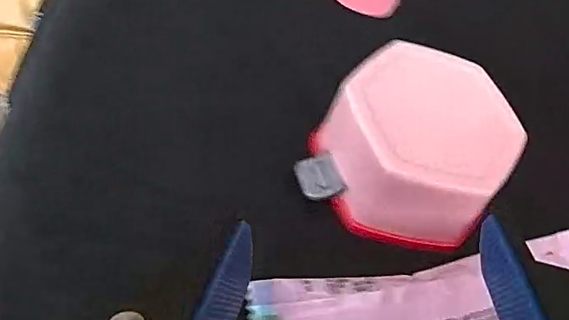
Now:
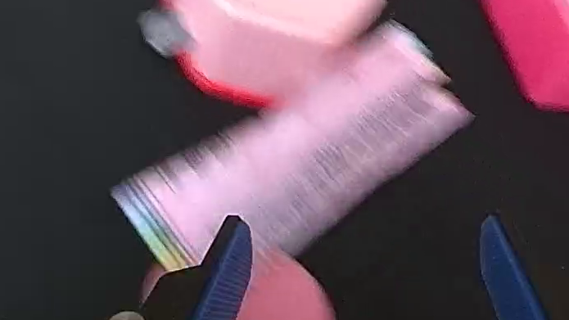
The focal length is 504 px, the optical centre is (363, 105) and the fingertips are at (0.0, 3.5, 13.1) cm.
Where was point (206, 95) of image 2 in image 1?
[359, 238]
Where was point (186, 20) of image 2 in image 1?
[337, 166]
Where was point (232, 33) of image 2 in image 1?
[389, 185]
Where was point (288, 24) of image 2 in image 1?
[448, 179]
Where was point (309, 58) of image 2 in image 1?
[465, 207]
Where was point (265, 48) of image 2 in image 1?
[423, 200]
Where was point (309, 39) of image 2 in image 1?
[468, 192]
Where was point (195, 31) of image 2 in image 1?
[348, 178]
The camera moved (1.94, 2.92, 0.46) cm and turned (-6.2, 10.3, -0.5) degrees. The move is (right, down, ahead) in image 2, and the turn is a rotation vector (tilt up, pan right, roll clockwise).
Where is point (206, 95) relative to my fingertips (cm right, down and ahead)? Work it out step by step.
Same point in image 1: (359, 238)
Lens distortion: small
With the camera's turn undone = (359, 238) rotated by (6.2, -10.3, 0.5) degrees = (267, 182)
Shift in y = 182 - 95 = 87 px
Pixels from centre = 182 - 105 = 77 px
Depth = (focal length * move down - pixels from centre * move ahead) / shift = (504 * 2.92 - 77 * 0.46) / 87 = (1471.68 - 35.42) / 87 = 1436.26 / 87 = 16.5 cm
Right of the camera ≈ -5.3 cm
Down from the camera ≈ -0.3 cm
Offset = (right, down, depth) - fingertips = (-5.3, -0.3, 16.5) - (0.0, 3.5, 13.1) = (-5.3, -3.8, 3.4) cm
Between the fingers? no
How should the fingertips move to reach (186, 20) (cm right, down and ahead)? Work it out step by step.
Same point in image 1: (337, 166)
Lens distortion: small
With the camera's turn undone = (337, 166) rotated by (6.2, -10.3, 0.5) degrees = (244, 111)
Shift in y = 111 - 20 = 91 px
Pixels from centre = 111 - 105 = 6 px
Depth = (focal length * move down - pixels from centre * move ahead) / shift = (504 * 2.92 - 6 * 0.46) / 91 = (1471.68 - 2.76) / 91 = 1468.92 / 91 = 16.1 cm
Right of the camera ≈ -6.0 cm
Down from the camera ≈ -2.9 cm
Offset = (right, down, depth) - fingertips = (-6.0, -2.9, 16.1) - (0.0, 3.5, 13.1) = (-6.0, -6.4, 3.0) cm
Between the fingers? no
